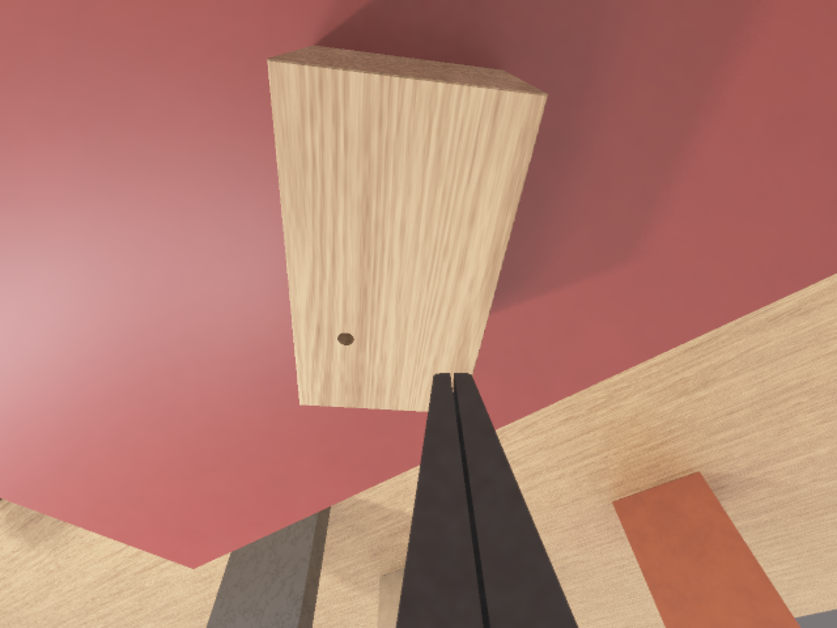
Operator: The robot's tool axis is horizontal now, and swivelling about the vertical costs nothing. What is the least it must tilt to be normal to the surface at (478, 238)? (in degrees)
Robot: 90 deg
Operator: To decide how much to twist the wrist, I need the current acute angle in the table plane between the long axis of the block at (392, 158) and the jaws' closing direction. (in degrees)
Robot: 84 deg
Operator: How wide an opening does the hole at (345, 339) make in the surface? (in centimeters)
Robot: 0.7 cm
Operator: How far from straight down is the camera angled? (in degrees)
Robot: 36 deg
